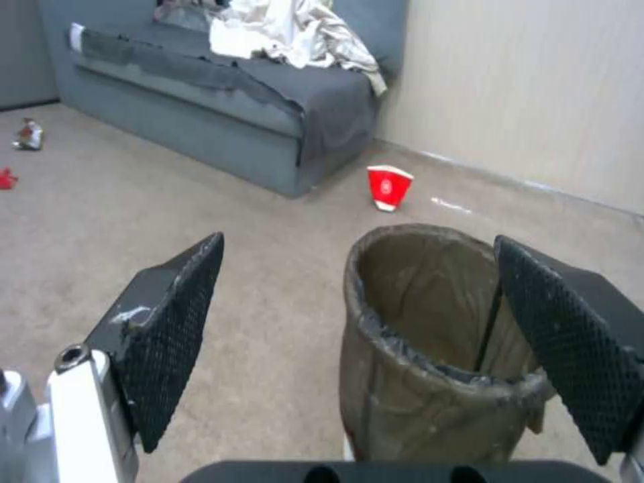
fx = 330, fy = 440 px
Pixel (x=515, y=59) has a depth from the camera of 1.326 meters.
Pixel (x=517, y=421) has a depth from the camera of 0.310 meters.
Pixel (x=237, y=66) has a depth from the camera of 1.043 meters.
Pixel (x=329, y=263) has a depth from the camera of 0.875 meters.
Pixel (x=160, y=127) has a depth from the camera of 1.305 meters.
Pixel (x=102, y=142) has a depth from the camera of 1.310 meters.
